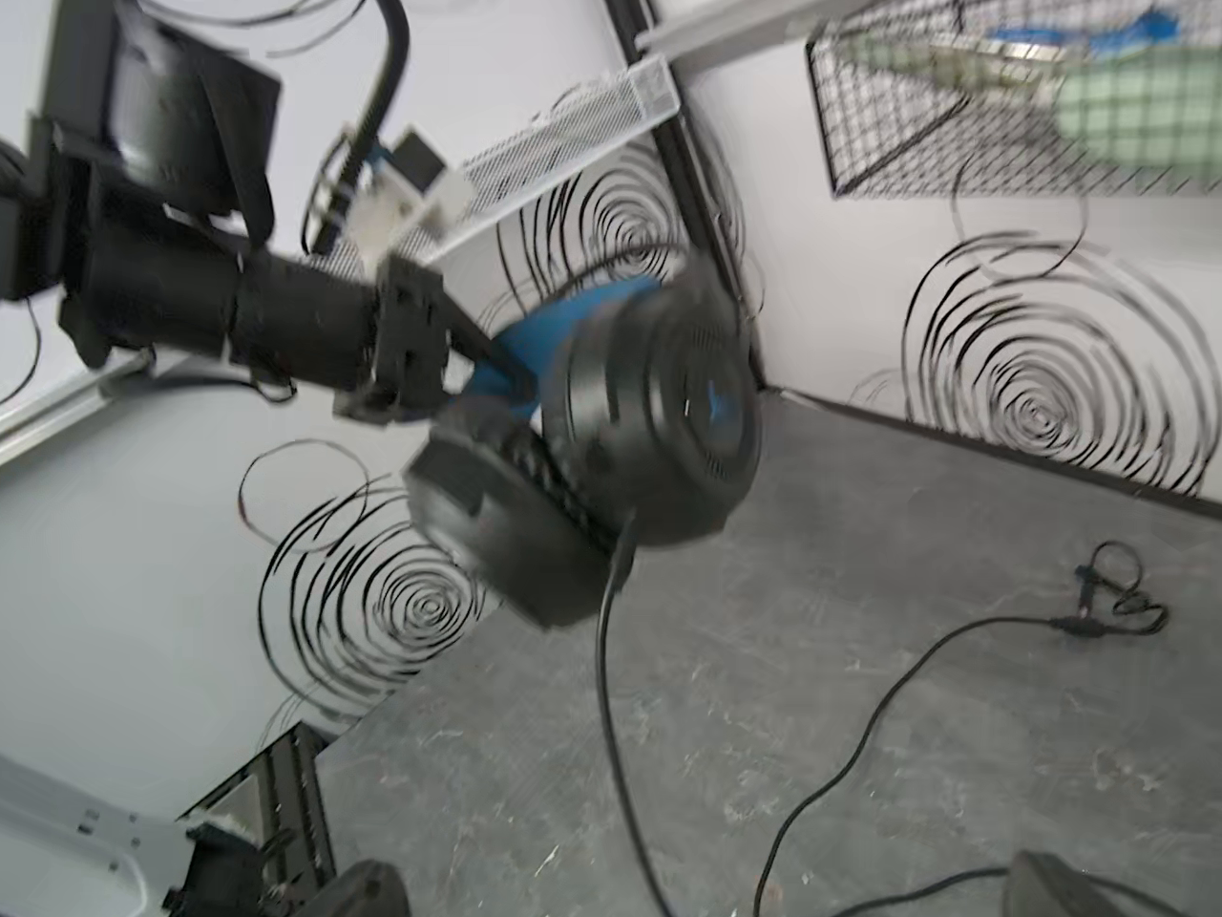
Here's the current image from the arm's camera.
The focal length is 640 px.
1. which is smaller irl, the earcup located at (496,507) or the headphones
earcup
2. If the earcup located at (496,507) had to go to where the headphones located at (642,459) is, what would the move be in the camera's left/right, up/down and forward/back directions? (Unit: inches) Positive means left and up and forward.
-2.1, 0.6, 0.0
